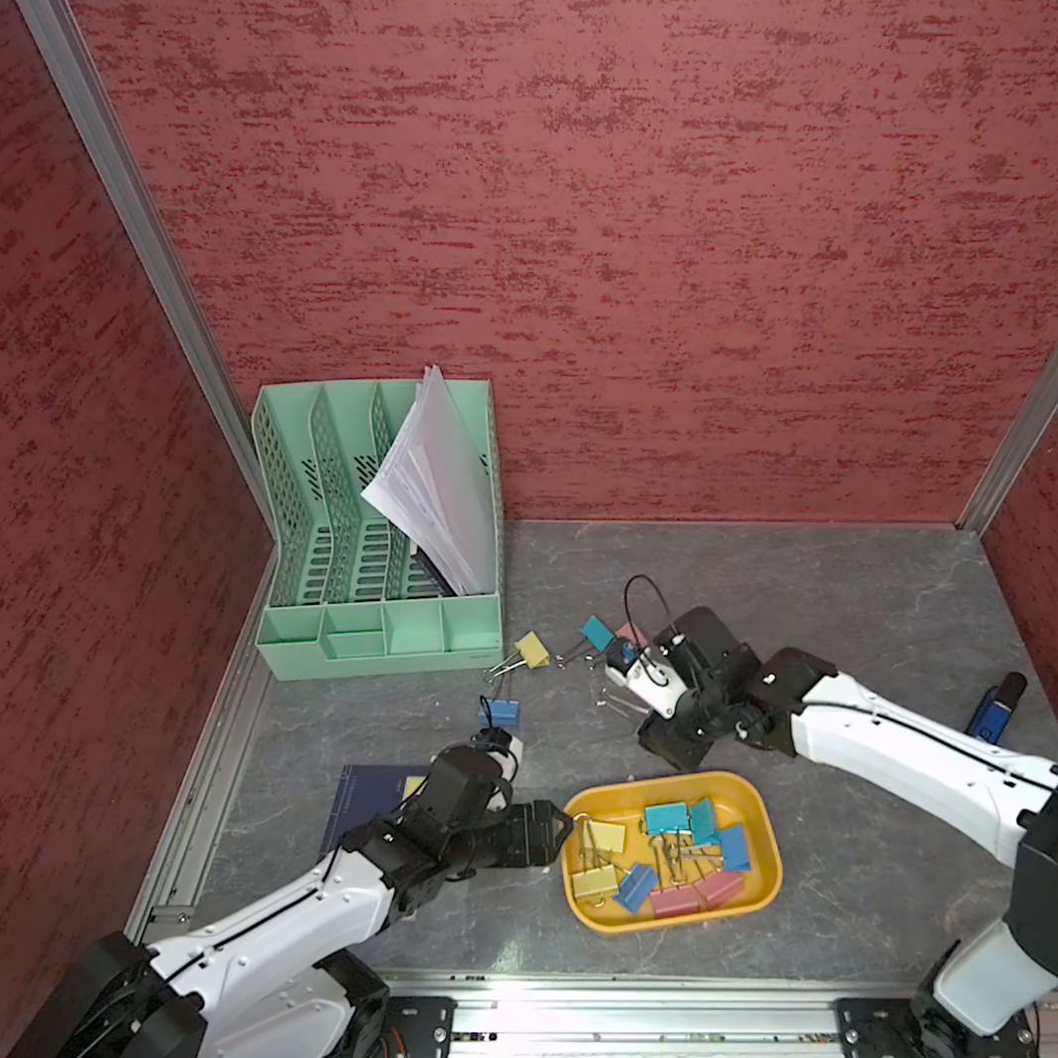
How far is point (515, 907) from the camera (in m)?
0.84
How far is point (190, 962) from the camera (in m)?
0.46
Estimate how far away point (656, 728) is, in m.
0.75
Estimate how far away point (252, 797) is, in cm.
92.6
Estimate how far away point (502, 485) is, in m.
1.20
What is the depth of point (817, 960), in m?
0.81
